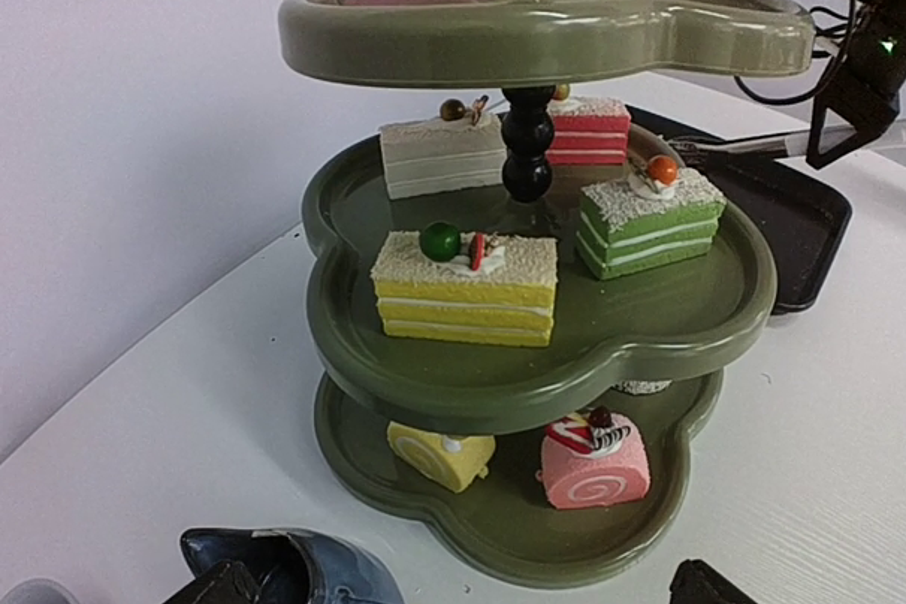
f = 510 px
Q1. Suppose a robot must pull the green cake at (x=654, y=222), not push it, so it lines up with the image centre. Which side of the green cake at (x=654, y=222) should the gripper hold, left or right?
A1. left

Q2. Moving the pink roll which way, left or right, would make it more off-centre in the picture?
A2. right

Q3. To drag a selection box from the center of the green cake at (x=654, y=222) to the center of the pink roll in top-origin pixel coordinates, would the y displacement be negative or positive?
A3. positive

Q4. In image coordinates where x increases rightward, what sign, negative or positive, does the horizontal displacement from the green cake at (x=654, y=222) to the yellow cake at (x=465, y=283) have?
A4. negative

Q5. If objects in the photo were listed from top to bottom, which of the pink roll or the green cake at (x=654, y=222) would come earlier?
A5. the green cake

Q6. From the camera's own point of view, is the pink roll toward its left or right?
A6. right

